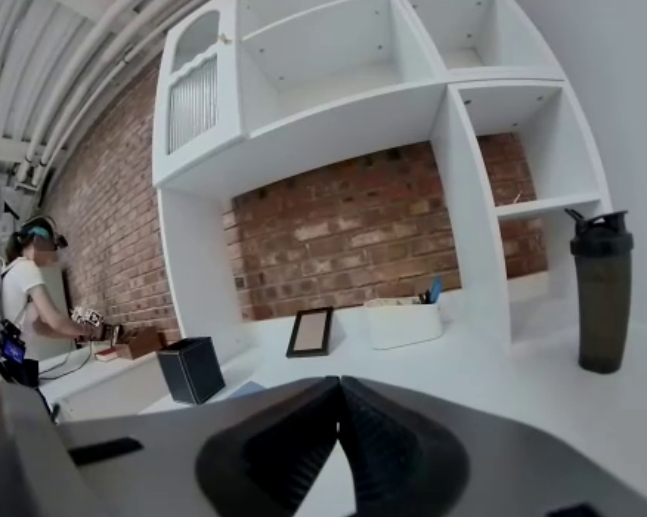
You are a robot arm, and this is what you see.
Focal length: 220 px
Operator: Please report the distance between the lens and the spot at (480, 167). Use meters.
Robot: approx. 0.309 m
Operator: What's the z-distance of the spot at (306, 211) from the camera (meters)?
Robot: approx. 0.714 m
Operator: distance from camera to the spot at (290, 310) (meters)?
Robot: approx. 0.746 m
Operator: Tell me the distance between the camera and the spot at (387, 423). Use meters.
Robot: approx. 0.063 m
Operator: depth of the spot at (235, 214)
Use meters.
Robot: approx. 0.792 m
